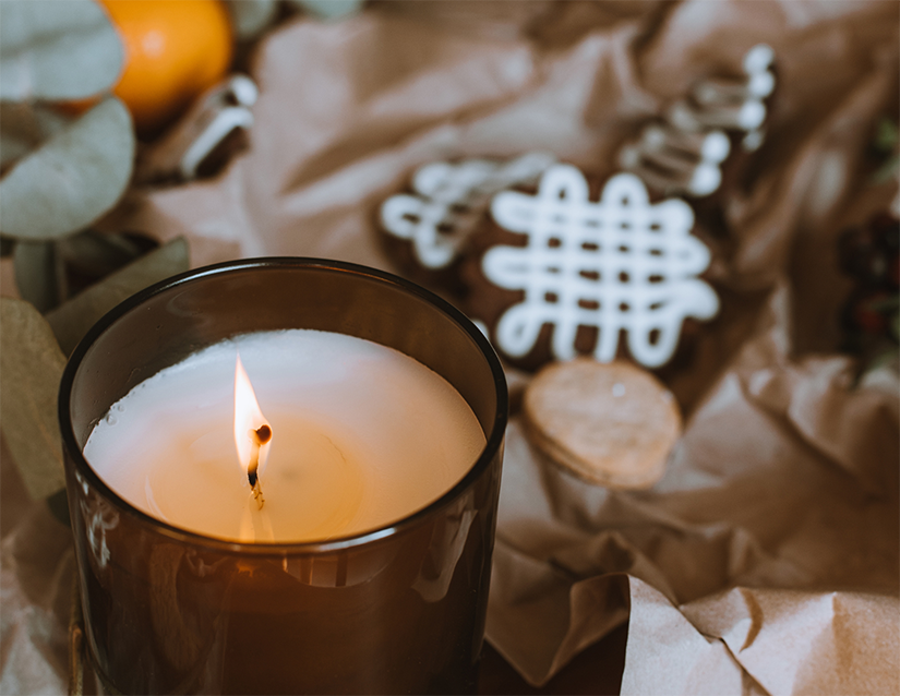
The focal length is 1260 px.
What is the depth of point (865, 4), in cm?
41.4
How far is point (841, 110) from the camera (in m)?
0.399
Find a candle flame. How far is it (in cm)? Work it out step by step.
Position in the image: (250, 428)
Edge pixels: (239, 354), (261, 503)
Size in pixels = √((261 − 239)² + (503 − 354)²) = 151 px
True size ≈ 2.6 cm
Depth = focal length × true size ÷ size in pixels = 1260 × 2.6 ÷ 151 = 21.7 cm
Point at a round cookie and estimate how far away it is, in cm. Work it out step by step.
Position in the image: (587, 272)
Edge pixels: (463, 272), (703, 272)
Size in pixels = 703 − 463 = 240 px
True size ≈ 7.0 cm
Depth = focal length × true size ÷ size in pixels = 1260 × 7.0 ÷ 240 = 36.8 cm
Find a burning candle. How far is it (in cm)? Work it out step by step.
Position in the image: (307, 447)
Edge pixels: (84, 451), (480, 428)
Size in pixels = √((480 − 84)² + (451 − 428)²) = 397 px
True size ≈ 7.0 cm
Depth = focal length × true size ÷ size in pixels = 1260 × 7.0 ÷ 397 = 22.2 cm
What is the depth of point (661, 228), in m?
0.378
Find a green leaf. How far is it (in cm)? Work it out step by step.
Position in the image: (115, 291)
Edge pixels: (54, 332), (187, 244)
Size in pixels = √((187 − 54)² + (332 − 244)²) = 159 px
True size ≈ 3.4 cm
Depth = focal length × true size ÷ size in pixels = 1260 × 3.4 ÷ 159 = 26.9 cm
